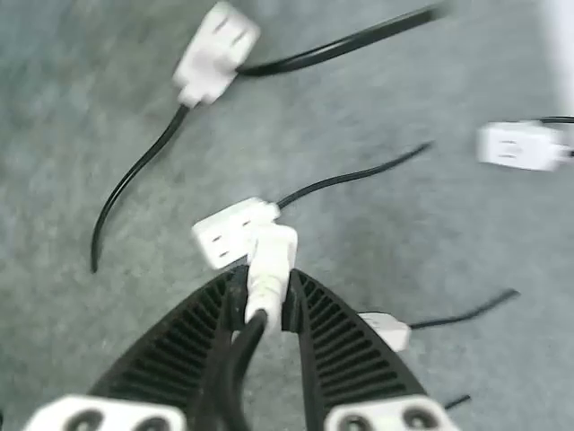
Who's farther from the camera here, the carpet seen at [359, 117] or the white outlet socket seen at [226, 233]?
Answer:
The carpet
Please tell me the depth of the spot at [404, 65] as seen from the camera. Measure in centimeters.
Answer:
31.3 cm
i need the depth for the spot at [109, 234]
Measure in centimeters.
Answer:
25.5 cm
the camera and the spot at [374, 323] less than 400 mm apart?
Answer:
Yes
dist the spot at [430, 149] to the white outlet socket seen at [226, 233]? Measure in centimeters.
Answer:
18.5 cm
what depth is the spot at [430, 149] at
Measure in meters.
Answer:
0.333 m
